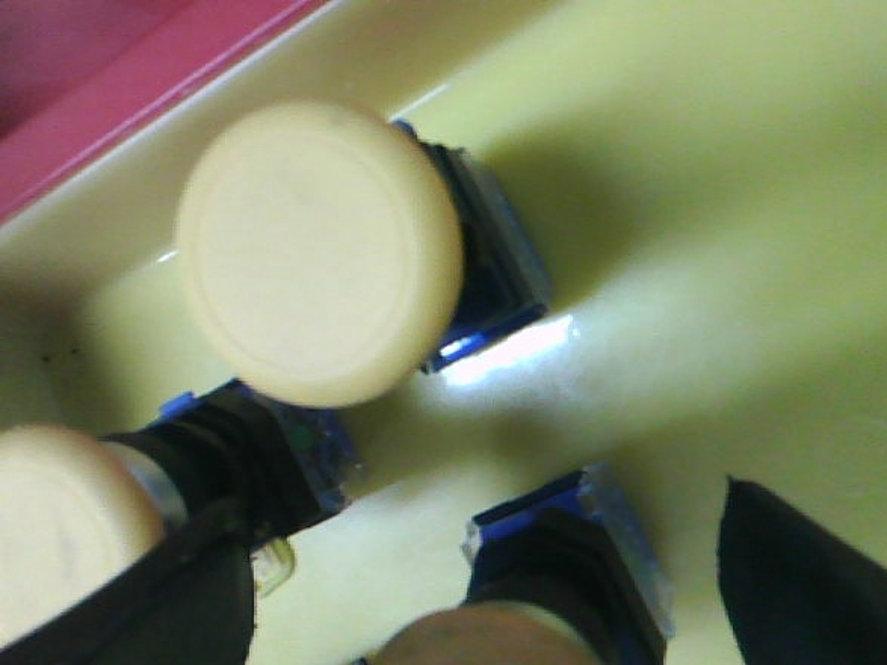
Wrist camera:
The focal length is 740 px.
Question: Which direction and how far sideways to align the fingertips with the glossy yellow plastic tray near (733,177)?
(1) right: 1.9 in (2) left: 1.9 in
Answer: 1

Question: From what the wrist cam shows, up or down to be dead-on the glossy yellow plastic tray?
(1) up (2) down
Answer: 1

Question: Along the approach direction, how far is the glossy yellow plastic tray past the fingertips?
(1) 4.7 in (2) 1.1 in (3) 2.3 in (4) 0.5 in
Answer: 3

